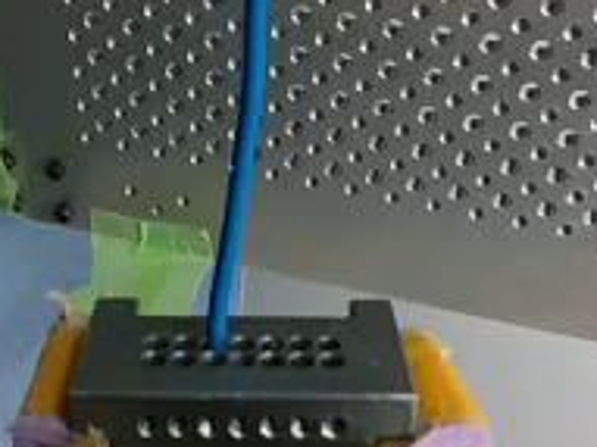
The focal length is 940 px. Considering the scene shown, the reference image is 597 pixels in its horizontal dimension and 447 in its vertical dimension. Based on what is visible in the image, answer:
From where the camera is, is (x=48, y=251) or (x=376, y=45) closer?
(x=376, y=45)

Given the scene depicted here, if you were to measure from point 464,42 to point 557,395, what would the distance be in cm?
35.6

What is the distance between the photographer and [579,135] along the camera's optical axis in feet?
1.359

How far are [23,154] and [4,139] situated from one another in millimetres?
13

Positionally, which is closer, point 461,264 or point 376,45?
point 376,45

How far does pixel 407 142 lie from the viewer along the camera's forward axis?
0.437 m

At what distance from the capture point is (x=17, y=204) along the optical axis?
0.525 m

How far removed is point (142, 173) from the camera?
1.606 ft

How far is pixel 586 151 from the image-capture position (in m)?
0.419

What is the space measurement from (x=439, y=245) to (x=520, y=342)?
7.38 inches

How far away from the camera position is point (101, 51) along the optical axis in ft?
1.465

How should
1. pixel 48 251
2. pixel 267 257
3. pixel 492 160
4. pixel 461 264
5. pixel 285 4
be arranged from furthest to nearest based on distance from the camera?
pixel 48 251 → pixel 267 257 → pixel 461 264 → pixel 492 160 → pixel 285 4

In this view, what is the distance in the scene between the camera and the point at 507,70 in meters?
0.406

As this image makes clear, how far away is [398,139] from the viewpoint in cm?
43.8

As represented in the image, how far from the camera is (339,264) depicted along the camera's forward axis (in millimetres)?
497

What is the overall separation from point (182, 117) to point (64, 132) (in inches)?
2.79

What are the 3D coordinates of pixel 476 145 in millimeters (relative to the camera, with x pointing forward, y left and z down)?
(429, -80, -35)

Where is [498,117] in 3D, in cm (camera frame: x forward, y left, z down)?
(41.8, -8.7, -4.6)

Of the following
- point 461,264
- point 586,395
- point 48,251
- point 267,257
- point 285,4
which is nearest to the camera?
point 285,4

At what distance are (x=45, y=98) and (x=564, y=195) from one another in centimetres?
25.7

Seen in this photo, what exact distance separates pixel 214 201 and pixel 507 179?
14.9cm

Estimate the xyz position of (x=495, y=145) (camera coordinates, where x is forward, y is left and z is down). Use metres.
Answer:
(0.432, -0.088, -0.035)

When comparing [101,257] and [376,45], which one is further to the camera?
[101,257]
